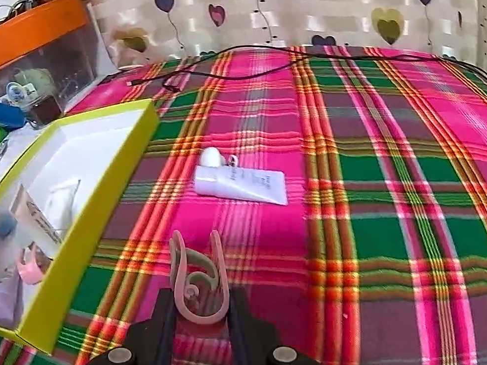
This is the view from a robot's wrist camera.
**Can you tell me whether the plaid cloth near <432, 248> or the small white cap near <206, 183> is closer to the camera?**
the plaid cloth

